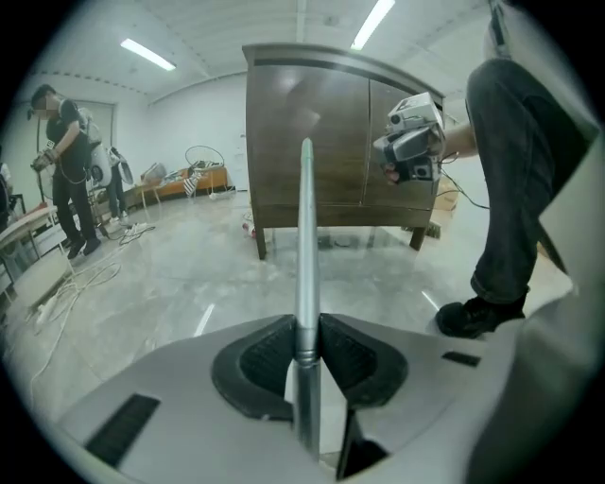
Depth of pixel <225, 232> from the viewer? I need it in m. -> Roughly 0.781 meters.
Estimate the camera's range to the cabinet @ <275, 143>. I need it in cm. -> 37.5 centimeters or so.
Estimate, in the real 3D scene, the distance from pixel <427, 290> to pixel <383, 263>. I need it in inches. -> Best guess: 7.9 inches.
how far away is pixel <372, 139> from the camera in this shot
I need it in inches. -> Somewhere near 15.6 inches.
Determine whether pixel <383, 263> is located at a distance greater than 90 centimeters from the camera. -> Nope.
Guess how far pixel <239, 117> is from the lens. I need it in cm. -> Estimated at 227.7 centimeters.
